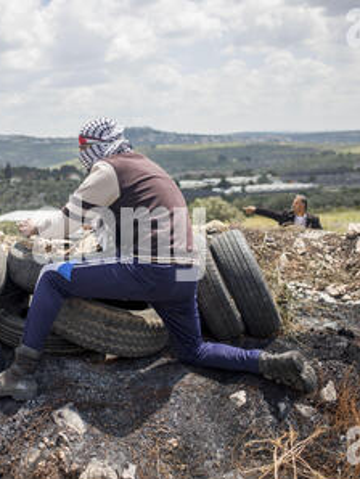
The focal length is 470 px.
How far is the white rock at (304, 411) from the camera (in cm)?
348.2
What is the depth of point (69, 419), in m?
3.373
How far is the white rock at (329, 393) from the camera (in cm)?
360.4
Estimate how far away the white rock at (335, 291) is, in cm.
618.6
